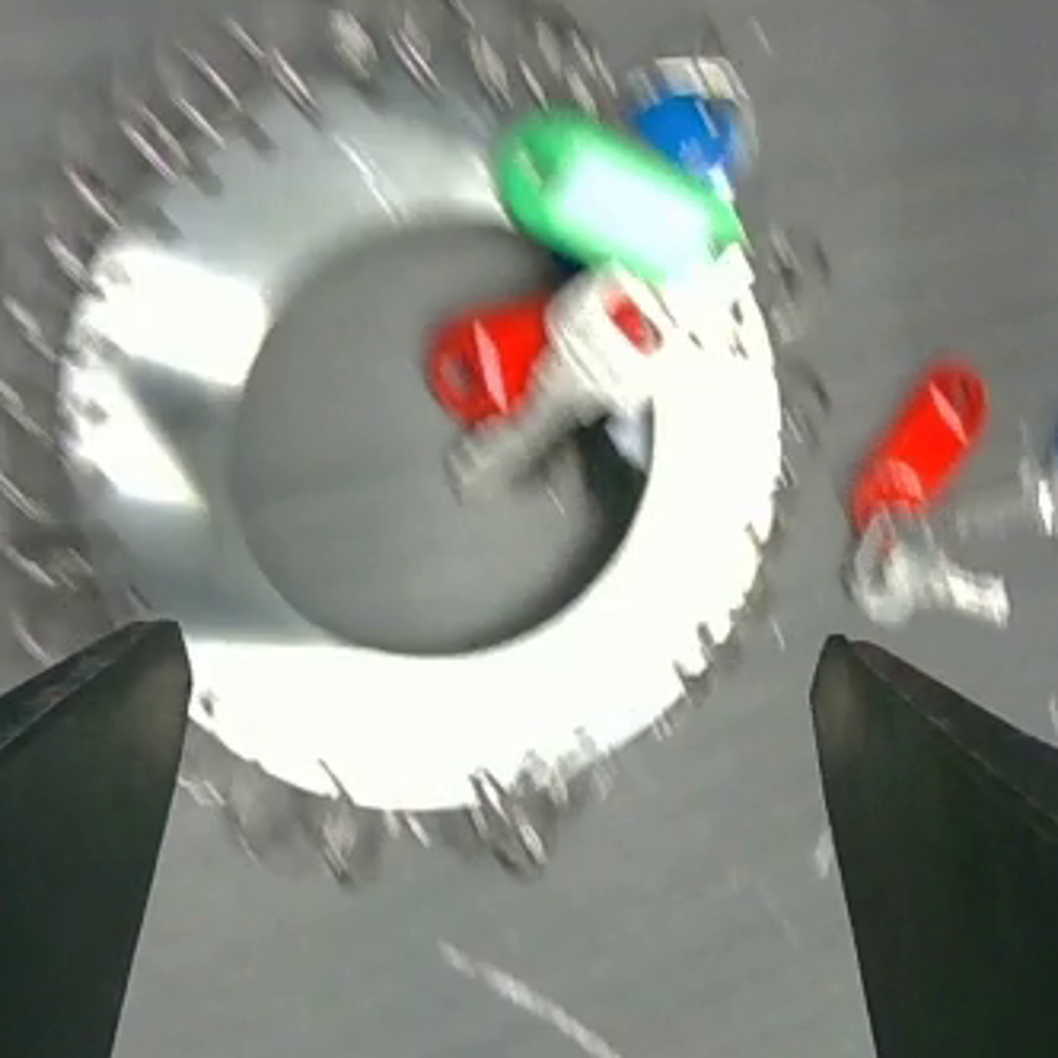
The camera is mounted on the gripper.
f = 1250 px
- Sorting the green-tagged key located at <587, 189> and the red-tagged key located at <941, 419> by pixel x in descending order, which comes first, the red-tagged key located at <941, 419> or the green-tagged key located at <587, 189>?
(A) the green-tagged key
(B) the red-tagged key
- B
- A puck slides from the red-tagged key located at <941, 419> horizontally toward the right border of the image. Will it go over the image's central vertical line?
(A) no
(B) yes
- A
